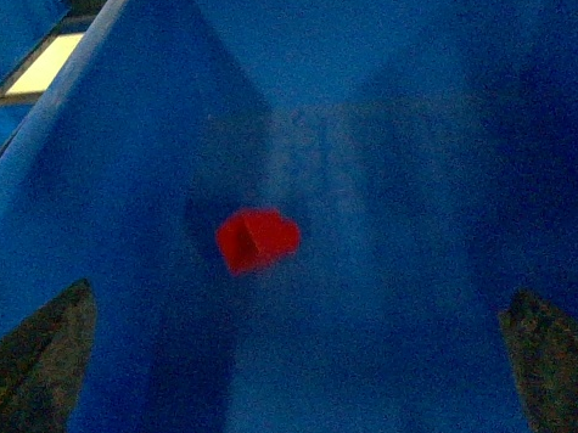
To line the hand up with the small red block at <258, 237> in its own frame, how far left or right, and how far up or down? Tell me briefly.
You'd move 10 millimetres to the left and 146 millimetres down.

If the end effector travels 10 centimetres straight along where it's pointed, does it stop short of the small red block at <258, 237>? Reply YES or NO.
YES.

